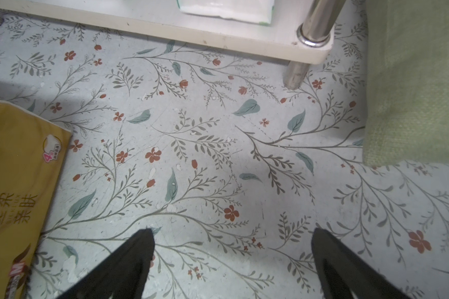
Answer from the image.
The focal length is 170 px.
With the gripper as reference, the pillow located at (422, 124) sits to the right.
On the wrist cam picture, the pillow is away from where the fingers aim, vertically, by 4.7 cm up.
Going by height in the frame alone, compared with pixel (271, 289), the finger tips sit higher.
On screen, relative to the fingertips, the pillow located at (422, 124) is higher.
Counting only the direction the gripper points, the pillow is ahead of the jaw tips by 4.4 cm.
